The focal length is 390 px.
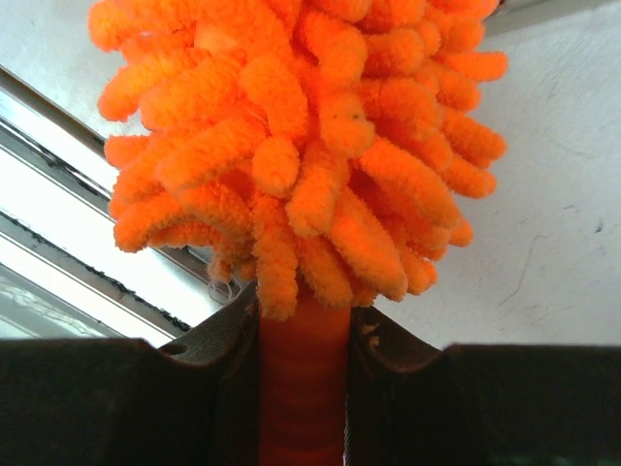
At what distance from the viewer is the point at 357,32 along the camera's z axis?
7.4cm

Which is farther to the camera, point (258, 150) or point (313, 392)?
point (313, 392)

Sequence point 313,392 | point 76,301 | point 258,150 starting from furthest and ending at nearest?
point 76,301 → point 313,392 → point 258,150

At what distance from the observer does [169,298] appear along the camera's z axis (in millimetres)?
155

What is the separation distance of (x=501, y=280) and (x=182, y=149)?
15.4cm

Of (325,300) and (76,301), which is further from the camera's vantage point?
(76,301)

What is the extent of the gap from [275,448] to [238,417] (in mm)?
35

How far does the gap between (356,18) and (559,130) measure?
0.12 metres

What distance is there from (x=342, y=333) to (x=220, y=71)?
6.4 centimetres

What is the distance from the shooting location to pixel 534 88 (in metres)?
0.15

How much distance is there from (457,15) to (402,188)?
0.146ft

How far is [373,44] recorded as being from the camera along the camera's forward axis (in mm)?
77

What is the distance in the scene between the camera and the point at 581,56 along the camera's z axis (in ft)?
0.48

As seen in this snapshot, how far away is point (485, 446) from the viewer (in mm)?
31

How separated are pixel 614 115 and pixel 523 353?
0.17 m

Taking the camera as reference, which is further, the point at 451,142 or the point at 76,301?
the point at 76,301

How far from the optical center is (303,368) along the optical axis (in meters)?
0.09

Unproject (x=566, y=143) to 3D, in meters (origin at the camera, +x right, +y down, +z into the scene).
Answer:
(0.106, -0.039, 0.157)

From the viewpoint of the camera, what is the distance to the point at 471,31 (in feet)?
0.29

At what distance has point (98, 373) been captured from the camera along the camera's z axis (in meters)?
0.03

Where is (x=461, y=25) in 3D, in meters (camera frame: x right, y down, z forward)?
(0.035, -0.048, 0.087)

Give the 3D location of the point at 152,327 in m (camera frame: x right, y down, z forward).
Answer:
(-0.065, 0.037, 0.158)

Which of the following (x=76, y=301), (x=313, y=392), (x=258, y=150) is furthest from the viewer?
(x=76, y=301)
